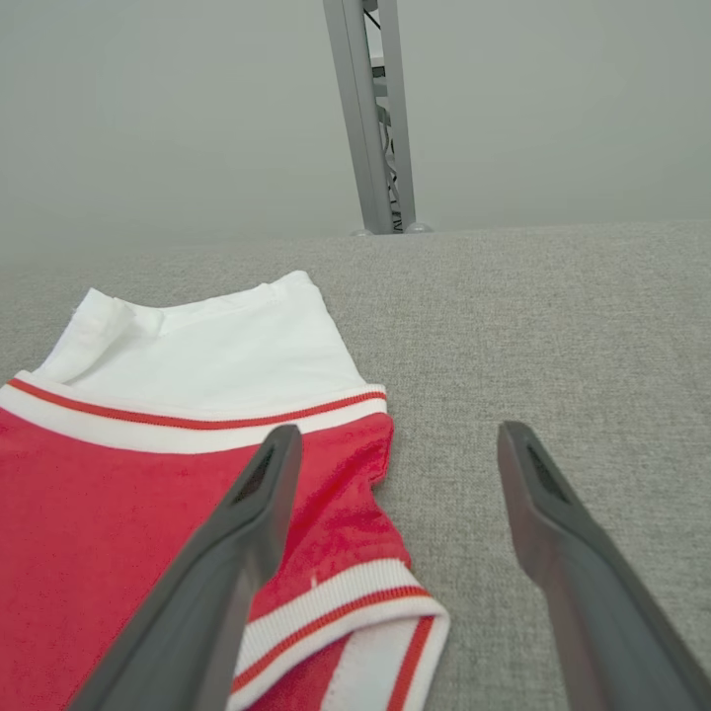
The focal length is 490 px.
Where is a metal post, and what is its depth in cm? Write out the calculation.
Pixel: (372, 118)
Endpoints: (345, 118), (405, 112)
Size in the image = sqrt((405 - 345)^2 + (118 - 112)^2) = 60 px
True size ≈ 6.5 cm
Distance from the camera = focal length * true size / size in the image = 490 * 6.5 / 60 = 53.1 cm
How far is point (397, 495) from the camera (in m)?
0.155
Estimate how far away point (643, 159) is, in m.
0.505
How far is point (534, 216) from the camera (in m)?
0.568
